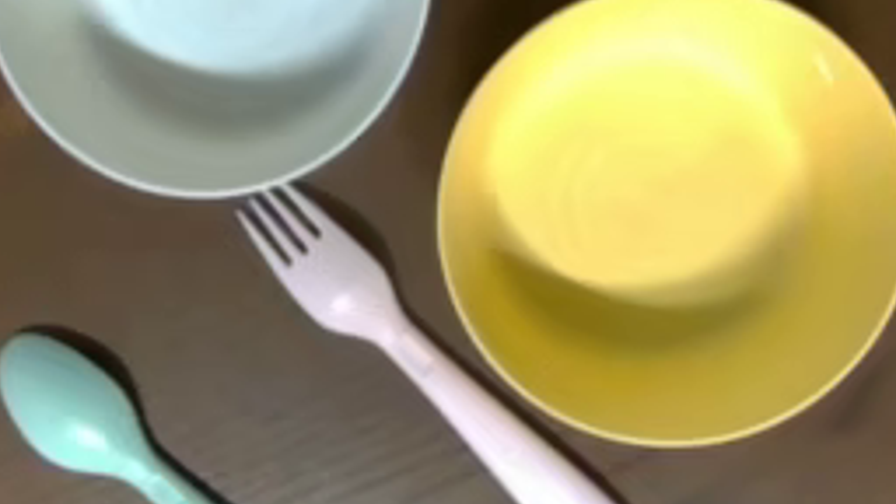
> Does the yellow cup lie within pixel columns width / 2 to width?
Yes.
> To protect a centred gripper from the yellow cup, on which side should a bumper pad go, left or right?
Right.
